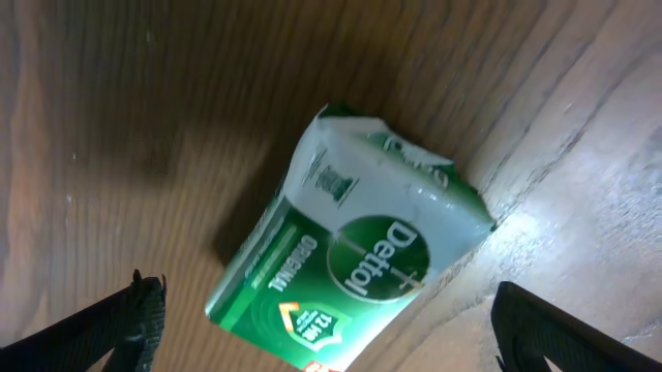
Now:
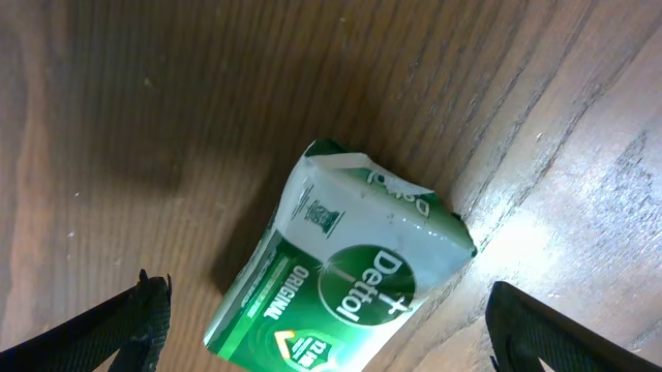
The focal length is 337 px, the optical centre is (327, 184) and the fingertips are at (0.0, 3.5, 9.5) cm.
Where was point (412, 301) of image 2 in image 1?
[425, 276]
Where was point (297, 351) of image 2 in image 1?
[301, 324]
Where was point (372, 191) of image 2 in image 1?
[389, 158]
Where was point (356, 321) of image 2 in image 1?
[364, 296]
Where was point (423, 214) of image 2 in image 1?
[441, 185]
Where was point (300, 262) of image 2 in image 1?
[308, 232]
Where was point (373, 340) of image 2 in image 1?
[381, 315]
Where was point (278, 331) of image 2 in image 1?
[283, 303]
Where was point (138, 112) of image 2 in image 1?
[138, 71]
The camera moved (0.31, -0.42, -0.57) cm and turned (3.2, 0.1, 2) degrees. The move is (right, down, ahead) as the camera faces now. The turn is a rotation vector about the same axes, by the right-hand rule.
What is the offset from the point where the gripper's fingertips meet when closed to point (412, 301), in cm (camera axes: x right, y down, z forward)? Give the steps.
Same point in image 1: (425, 276)
Lens distortion: small
With the camera's turn undone = (425, 276) rotated by (-3.2, -0.1, -2) degrees = (430, 293)
Disparity in x = 430 - 412 = 18 px
Pixels from centre = 430 - 327 = 103 px
Depth = (focal length * move right - pixels from centre * move ahead) / disparity = (337 * 0.31 - 103 * (-0.57)) / 18 = (104.47 - (-58.71)) / 18 = 163.18 / 18 = 9.1 cm
Right of the camera = (x - centre x) * depth / focal length = (412 - 327) * 9.1 / 337 = 2.3 cm
Down from the camera = (y - centre y) * depth / focal length = (301 - 184) * 9.1 / 337 = 3.2 cm
Offset = (right, down, depth) - fingertips = (2.3, 3.2, 9.1) - (0.0, 3.5, 9.5) = (2.3, -0.3, -0.4) cm
If I closed now, would that point be between the fingertips? maybe
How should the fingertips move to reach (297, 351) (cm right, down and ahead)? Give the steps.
Same point in image 1: (301, 324)
Lens distortion: small
With the camera's turn undone = (301, 324) rotated by (-3.2, -0.1, -2) degrees = (305, 347)
Disparity in x = 305 - 297 = 8 px, too small to triangulate
Estimated depth: about 11.1 cm
Right of the camera = (x - centre x) * depth / focal length = (297 - 327) * 11.1 / 337 = -1.0 cm
Down from the camera = (y - centre y) * depth / focal length = (351 - 184) * 11.1 / 337 = 5.5 cm
Offset = (right, down, depth) - fingertips = (-1.0, 5.5, 11.1) - (0.0, 3.5, 9.5) = (-1.0, 2.0, 1.6) cm
If I closed now, would that point be between the fingertips? no
